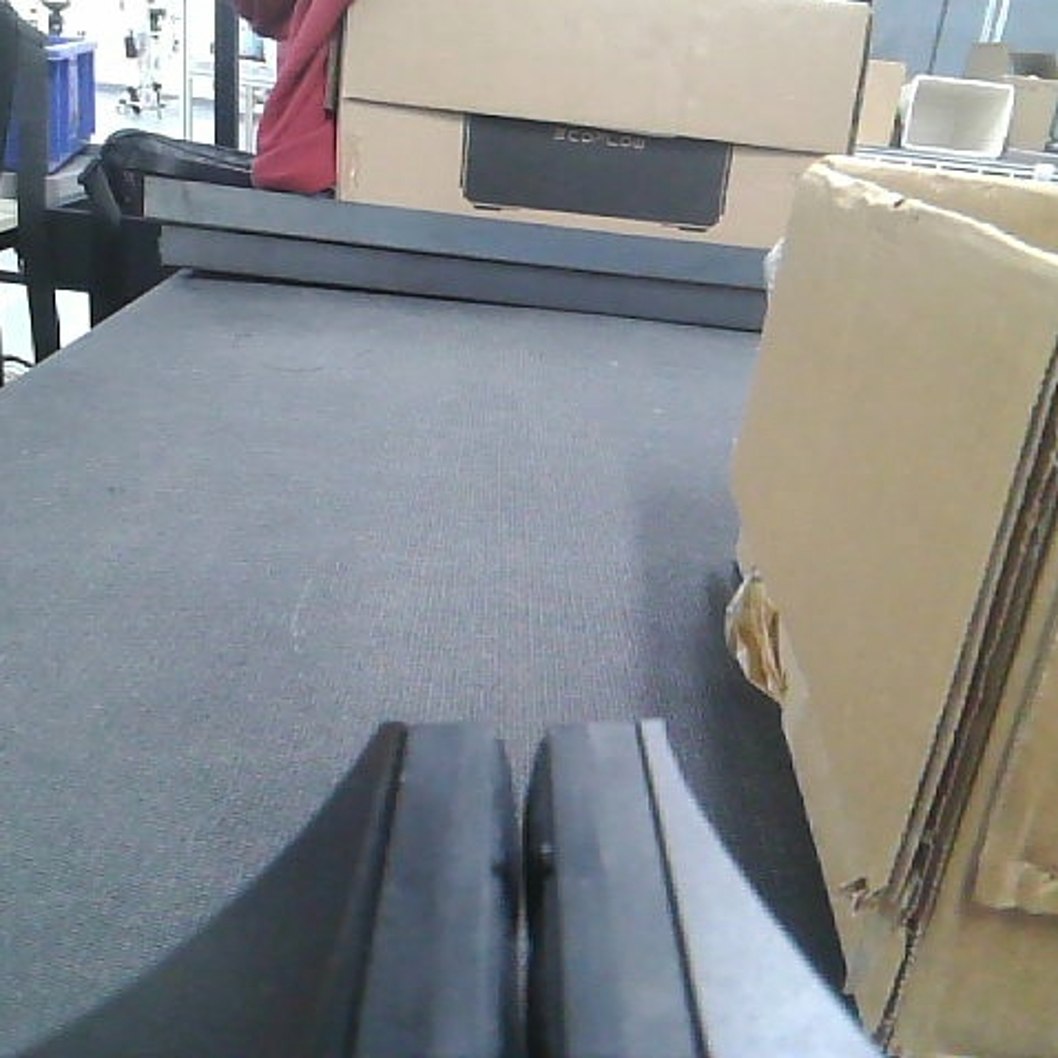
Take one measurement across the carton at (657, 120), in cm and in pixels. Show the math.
Real span ≈ 45.1 cm
Edges: (339, 120), (853, 120)
Span in pixels = 853 - 339 = 514 px
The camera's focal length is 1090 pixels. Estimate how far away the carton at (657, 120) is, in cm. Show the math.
Distance from the camera = focal length × real span / span in pixels = 1090 × 45.1 / 514 = 95.6 cm
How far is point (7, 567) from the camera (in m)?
0.466
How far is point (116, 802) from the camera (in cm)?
33.7
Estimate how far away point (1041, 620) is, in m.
0.215
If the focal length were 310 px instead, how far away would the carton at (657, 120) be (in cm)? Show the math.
Distance from the camera = focal length × real span / span in pixels = 310 × 45.1 / 514 = 27.2 cm
